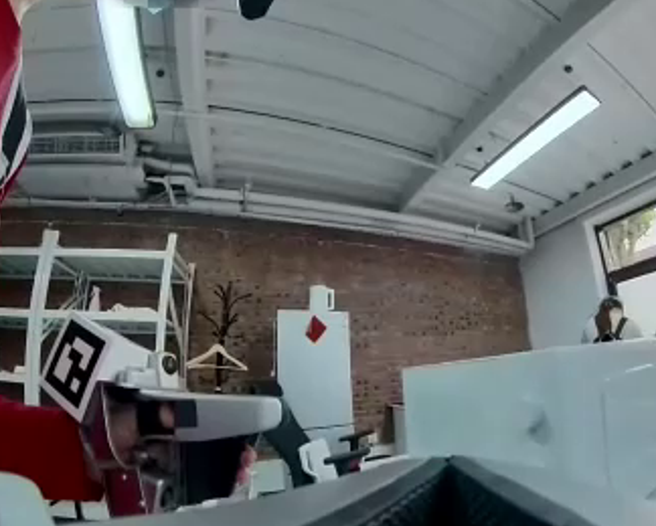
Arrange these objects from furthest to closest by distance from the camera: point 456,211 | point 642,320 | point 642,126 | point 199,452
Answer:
point 456,211 → point 642,320 → point 642,126 → point 199,452

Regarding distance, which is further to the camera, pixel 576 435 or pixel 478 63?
pixel 478 63

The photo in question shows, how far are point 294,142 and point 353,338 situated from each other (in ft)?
5.865

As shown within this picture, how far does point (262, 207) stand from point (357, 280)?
3.617 feet

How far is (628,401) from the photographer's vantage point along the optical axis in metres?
0.232

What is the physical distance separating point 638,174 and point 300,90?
10.181 ft

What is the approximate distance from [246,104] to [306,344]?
5.831 ft

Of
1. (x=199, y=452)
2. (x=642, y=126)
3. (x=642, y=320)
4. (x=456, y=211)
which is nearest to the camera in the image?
(x=199, y=452)

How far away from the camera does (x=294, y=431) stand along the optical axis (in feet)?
5.953

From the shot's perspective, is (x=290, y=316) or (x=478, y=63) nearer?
(x=478, y=63)

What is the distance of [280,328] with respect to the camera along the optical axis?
2.213 metres

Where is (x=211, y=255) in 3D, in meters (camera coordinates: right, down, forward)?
(-1.046, -0.074, 2.895)

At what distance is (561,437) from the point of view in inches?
8.42

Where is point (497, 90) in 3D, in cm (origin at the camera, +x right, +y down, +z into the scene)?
(103.4, -122.8, 174.1)

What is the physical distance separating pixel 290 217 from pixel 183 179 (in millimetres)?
948

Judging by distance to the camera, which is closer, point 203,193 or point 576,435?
point 576,435

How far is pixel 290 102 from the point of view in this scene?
221.1cm

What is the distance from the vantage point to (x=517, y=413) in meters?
0.281

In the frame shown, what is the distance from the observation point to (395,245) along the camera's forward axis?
3268 millimetres

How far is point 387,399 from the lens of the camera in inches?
106.45

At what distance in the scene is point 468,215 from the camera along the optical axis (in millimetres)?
3414

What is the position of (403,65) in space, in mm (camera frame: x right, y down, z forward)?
(396, -1285, 1809)

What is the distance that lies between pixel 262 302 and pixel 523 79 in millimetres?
2620
